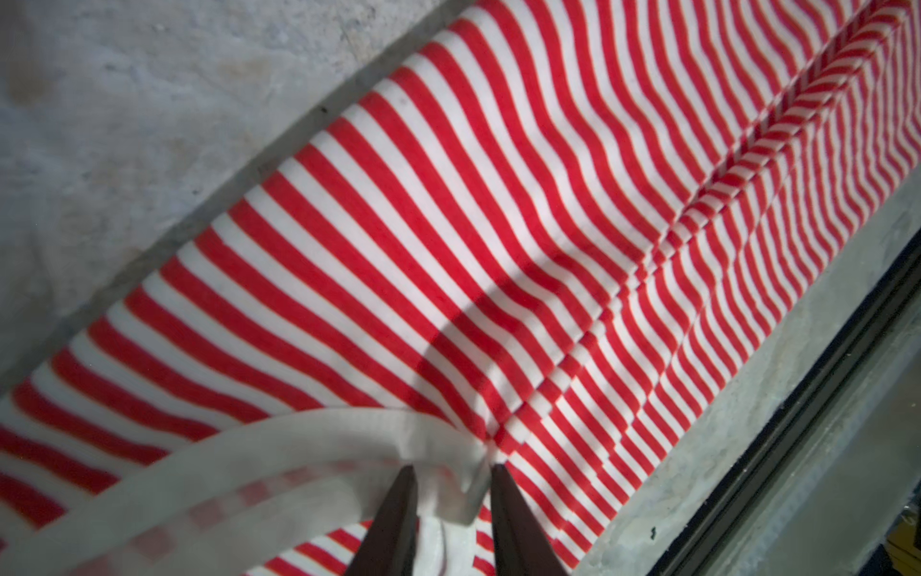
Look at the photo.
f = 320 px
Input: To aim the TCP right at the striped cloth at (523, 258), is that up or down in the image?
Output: up
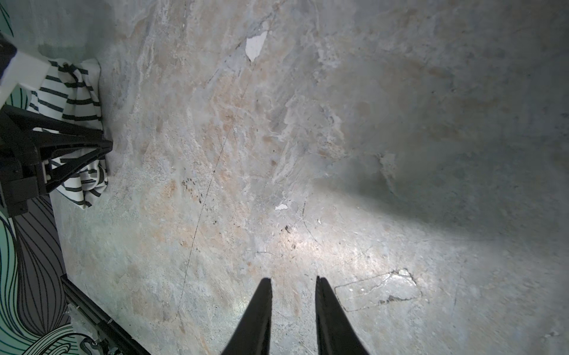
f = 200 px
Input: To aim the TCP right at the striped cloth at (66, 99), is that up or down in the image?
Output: up
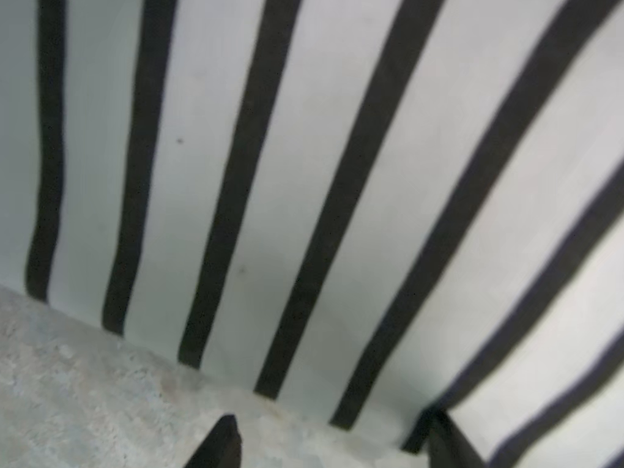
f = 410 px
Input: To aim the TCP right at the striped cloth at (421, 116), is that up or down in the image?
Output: up
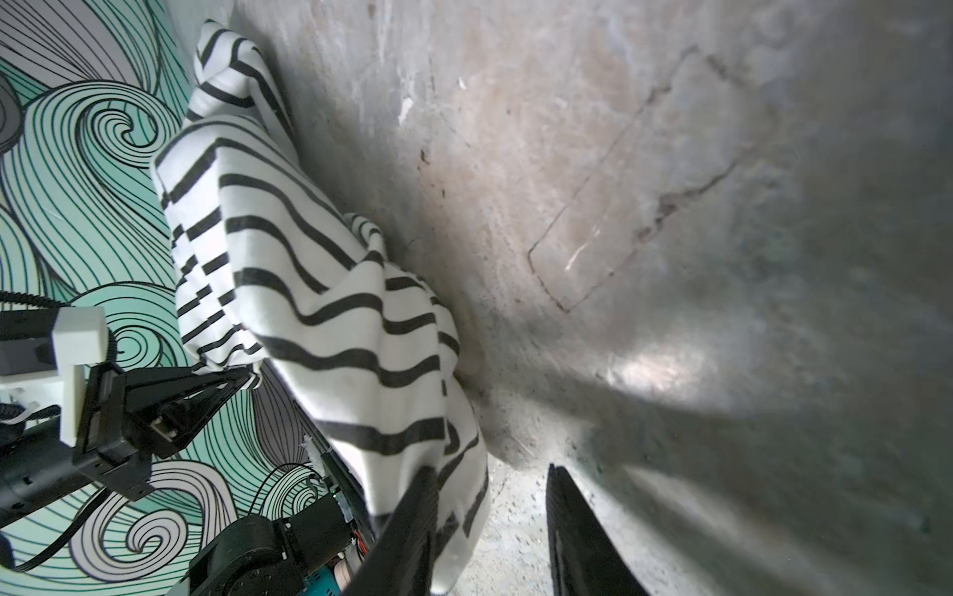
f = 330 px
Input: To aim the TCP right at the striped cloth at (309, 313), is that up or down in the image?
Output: up
